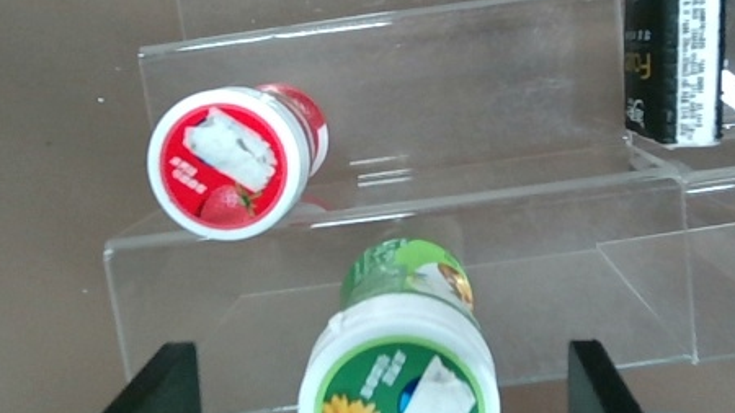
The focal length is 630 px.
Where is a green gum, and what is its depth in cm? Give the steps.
Location: (399, 390)
Endpoints: (298, 399), (490, 351)
Apparent span = sqrt((490 - 298)^2 + (399 - 351)^2) = 198 px
True span ≈ 5.3 cm
Distance from the camera = focal length * true span / apparent span = 630 * 5.3 / 198 = 16.9 cm
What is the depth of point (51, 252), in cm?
40.0
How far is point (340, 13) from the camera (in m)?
0.39
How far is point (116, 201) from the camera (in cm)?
39.7
